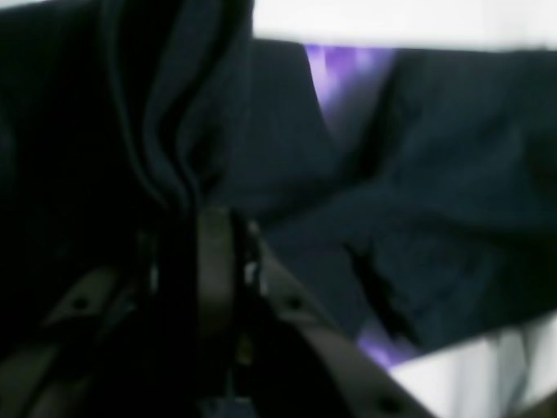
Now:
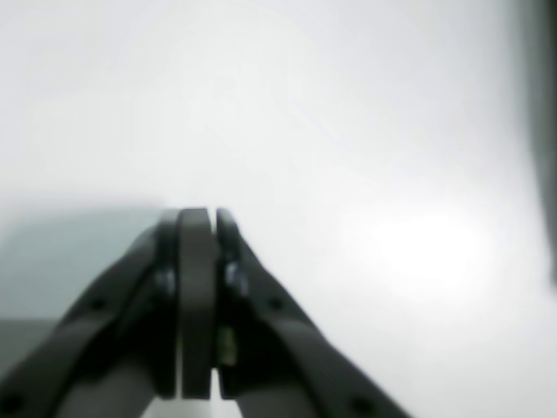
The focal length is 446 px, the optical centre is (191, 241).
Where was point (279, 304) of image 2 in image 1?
on the gripper
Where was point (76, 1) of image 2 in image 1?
out of view
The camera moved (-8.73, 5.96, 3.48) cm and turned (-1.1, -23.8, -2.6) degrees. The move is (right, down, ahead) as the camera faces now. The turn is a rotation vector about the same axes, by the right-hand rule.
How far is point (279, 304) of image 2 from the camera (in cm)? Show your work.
Match in image 1: it moves with the camera, so can't triangulate
Estimated depth ≈ 8.6 cm
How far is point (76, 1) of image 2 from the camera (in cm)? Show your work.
Match in image 1: out of view, so can't triangulate
Estimated depth ≈ 12.5 cm
